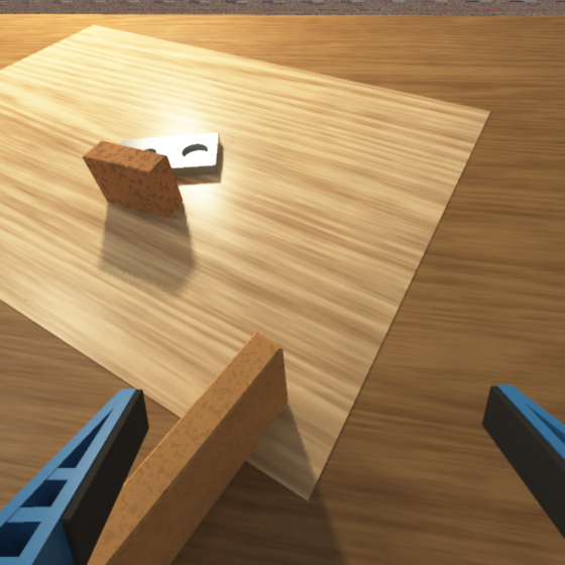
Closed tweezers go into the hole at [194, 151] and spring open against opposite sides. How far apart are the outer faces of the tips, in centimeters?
2 centimeters
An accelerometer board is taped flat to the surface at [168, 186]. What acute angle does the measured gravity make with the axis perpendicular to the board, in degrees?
90°
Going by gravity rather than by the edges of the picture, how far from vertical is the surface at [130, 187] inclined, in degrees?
0°
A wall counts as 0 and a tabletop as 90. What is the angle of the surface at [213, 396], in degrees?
90°
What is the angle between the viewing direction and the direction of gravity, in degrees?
36°
